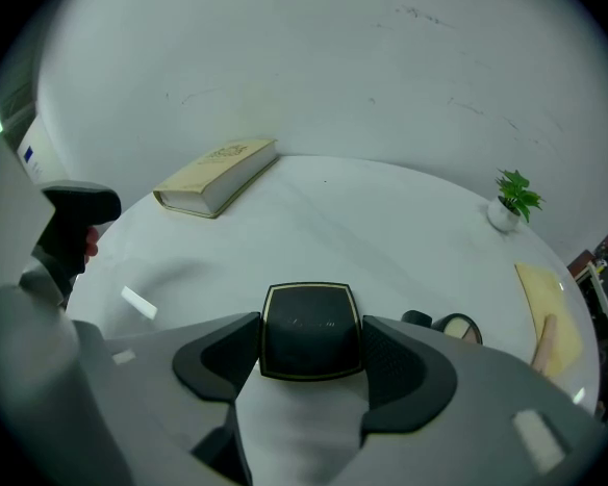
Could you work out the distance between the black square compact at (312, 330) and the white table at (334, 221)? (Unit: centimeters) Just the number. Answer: 13.3
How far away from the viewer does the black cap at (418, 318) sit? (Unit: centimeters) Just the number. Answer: 10.4
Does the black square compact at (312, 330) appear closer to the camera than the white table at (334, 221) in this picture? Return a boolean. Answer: true
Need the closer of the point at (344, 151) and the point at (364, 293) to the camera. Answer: point at (364, 293)
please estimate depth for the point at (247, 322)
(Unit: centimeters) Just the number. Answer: 8.9
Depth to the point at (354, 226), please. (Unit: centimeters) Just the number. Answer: 18.4
